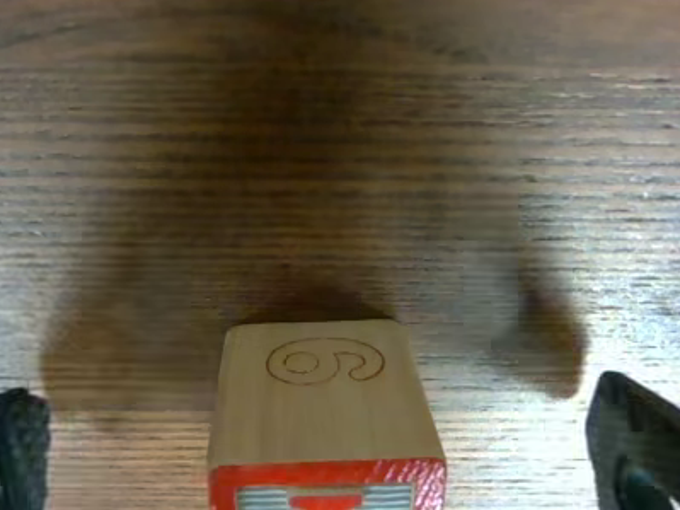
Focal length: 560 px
The plain wooden block @ (324, 442) is at a depth of 7 centimeters.
